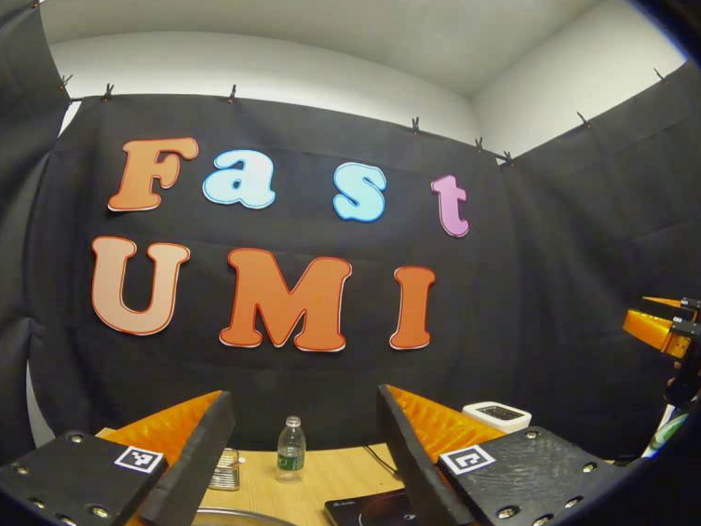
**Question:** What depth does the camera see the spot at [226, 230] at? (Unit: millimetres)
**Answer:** 735 millimetres

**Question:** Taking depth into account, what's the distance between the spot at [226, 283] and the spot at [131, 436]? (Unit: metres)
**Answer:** 0.68 metres

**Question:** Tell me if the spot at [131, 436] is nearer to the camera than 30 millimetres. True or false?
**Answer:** false

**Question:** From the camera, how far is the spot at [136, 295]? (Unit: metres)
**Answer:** 0.60 metres

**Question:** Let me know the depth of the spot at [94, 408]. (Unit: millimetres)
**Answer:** 494 millimetres

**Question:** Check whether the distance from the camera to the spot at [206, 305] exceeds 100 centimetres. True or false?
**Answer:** false

